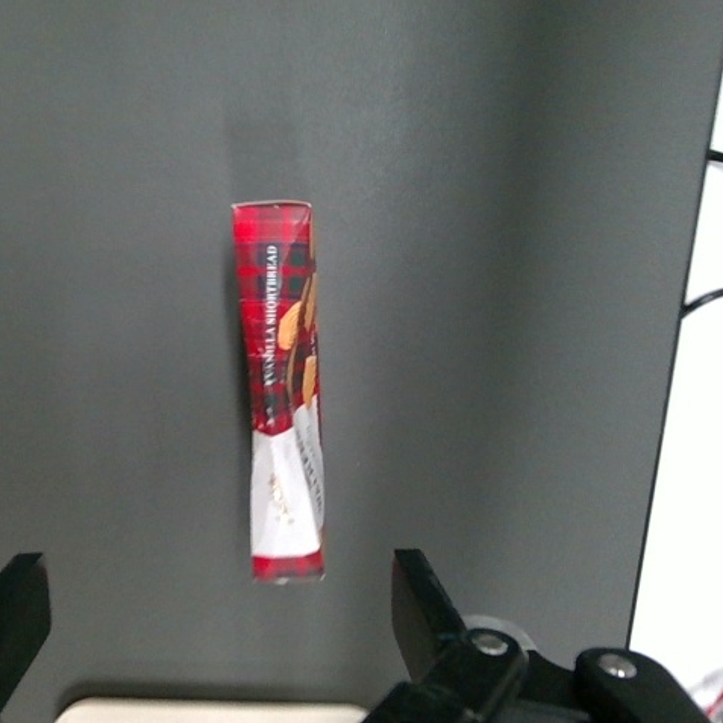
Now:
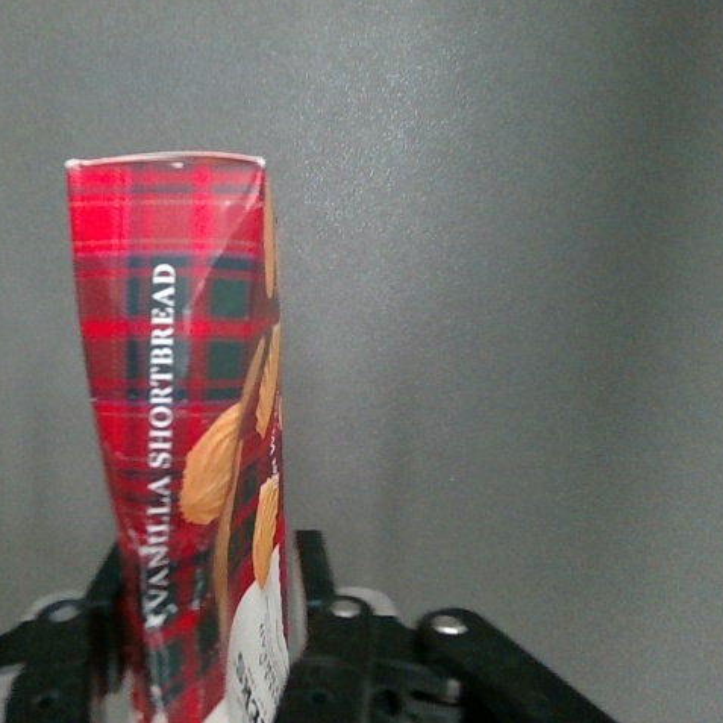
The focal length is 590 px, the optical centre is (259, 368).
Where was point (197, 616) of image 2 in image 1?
[283, 386]
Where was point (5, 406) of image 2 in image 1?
[162, 323]
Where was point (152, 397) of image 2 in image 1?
[267, 297]
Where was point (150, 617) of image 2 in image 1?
[267, 381]
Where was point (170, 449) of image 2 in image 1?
[274, 317]
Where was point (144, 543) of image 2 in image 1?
[264, 352]
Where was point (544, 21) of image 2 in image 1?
[456, 106]
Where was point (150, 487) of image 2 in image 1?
[267, 331]
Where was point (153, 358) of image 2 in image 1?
[268, 282]
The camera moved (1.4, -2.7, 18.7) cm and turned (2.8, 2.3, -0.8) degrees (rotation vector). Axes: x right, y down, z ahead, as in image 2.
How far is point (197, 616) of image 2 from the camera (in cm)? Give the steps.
In image 1: (283, 386)
Lens distortion: small
Corrected for the turn = (283, 386) rotated by (-2.8, -2.3, 0.8) degrees = (259, 415)
Parallax in y = 415 - 616 = -201 px
Pixels from centre = 415 - 368 = 47 px
Depth = (focal length * move down - pixels from centre * move ahead) / parallax = (590 * (-2.7) - 47 * 18.7) / (-201) = (-1593 - 878.9) / (-201) = -2471.9 / (-201) = 12.3 cm
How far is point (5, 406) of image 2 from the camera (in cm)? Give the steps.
In image 1: (162, 323)
Lens distortion: small
Corrected for the turn = (162, 323) rotated by (-2.8, -2.3, 0.8) degrees = (138, 350)
Parallax in x = 138 - 5 = 133 px
Pixels from centre = 138 - 259 = -121 px
Depth = (focal length * move right - pixels from centre * move ahead) / parallax = (590 * 1.4 - (-121) * 18.7) / 133 = (826 - (-2262.7)) / 133 = 3088.7 / 133 = 23.2 cm
